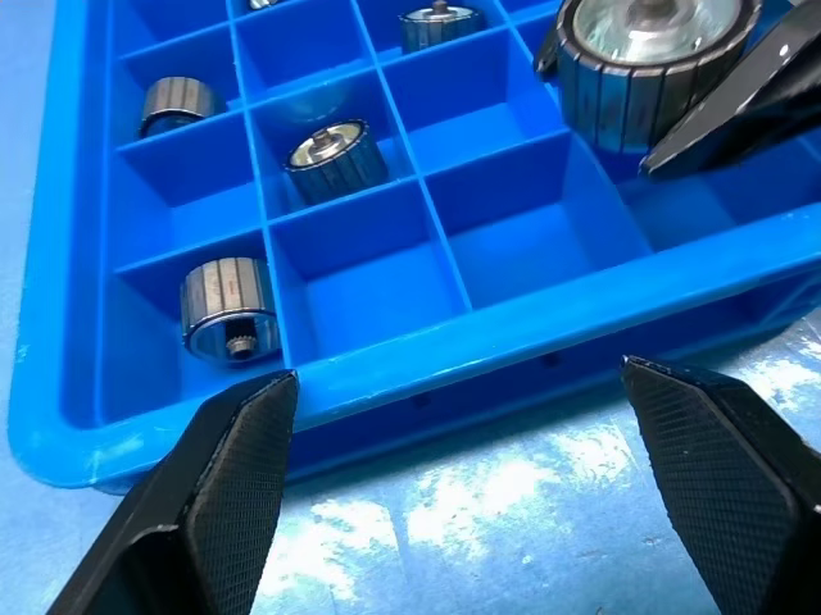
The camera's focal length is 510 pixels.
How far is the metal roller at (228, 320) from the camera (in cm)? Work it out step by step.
Actual size ≈ 3.3 cm
Endpoints: (220, 259), (234, 364)
Apparent size = √((234 − 220)² + (364 − 259)²) = 106 px
Distance = focal length × actual size / apparent size = 510 × 3.3 / 106 = 15.9 cm
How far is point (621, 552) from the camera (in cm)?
13.7
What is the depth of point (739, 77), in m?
0.10
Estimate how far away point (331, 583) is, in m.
0.14
